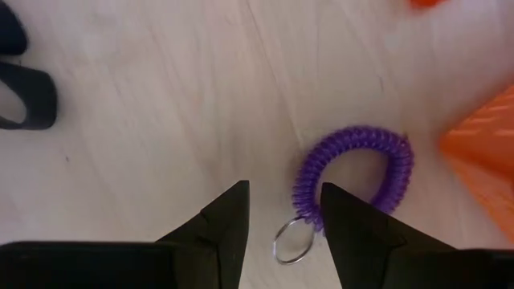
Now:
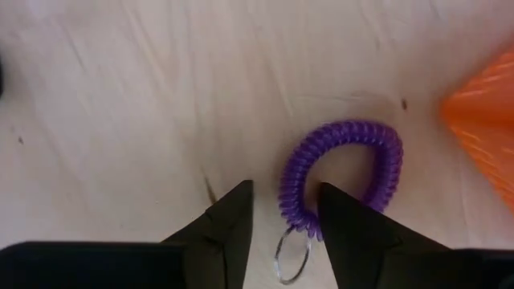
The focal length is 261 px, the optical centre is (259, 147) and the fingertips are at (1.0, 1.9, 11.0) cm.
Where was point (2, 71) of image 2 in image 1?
[57, 101]
